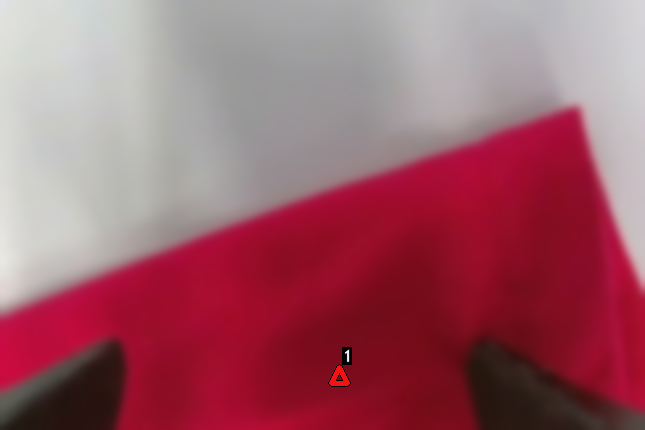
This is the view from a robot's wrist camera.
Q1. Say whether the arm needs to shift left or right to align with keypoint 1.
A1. Right

